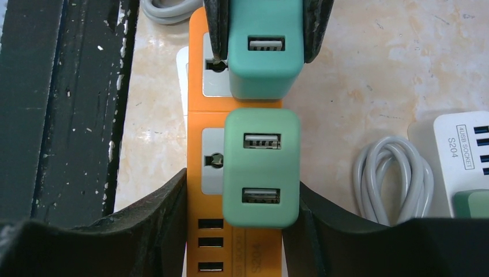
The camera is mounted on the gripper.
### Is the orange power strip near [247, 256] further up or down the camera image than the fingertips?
In the camera image, the orange power strip near [247, 256] appears further down.

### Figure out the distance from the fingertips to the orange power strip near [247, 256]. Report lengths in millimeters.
It's 46 mm.

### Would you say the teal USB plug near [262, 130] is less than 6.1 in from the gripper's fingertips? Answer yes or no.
Yes

